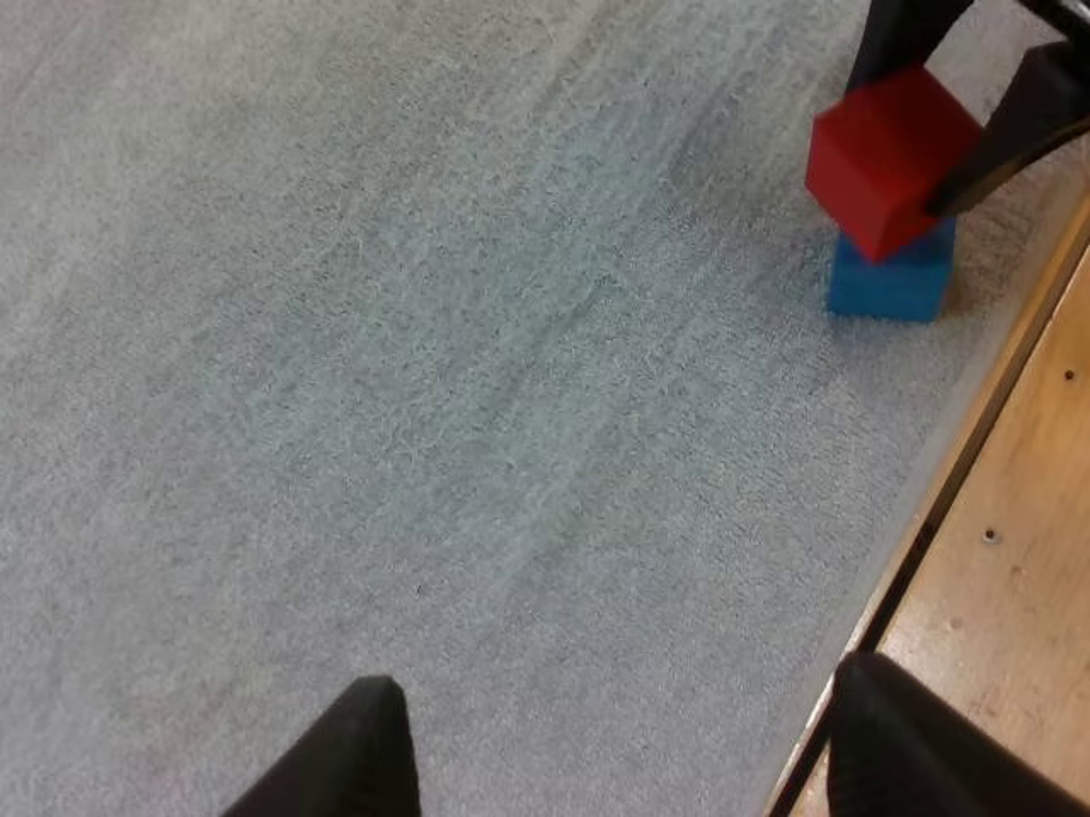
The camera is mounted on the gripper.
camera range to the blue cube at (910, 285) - 38 centimeters.
